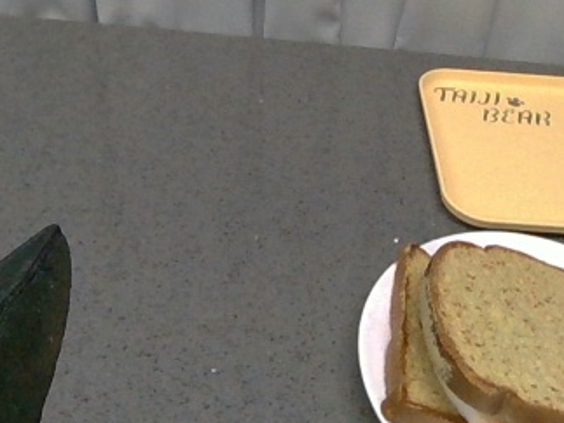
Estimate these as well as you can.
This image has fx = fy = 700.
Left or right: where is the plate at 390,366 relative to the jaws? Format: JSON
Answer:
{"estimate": "right"}
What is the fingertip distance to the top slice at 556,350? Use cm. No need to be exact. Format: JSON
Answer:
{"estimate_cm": 29}
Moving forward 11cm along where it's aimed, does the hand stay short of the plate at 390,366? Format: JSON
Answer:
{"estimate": true}
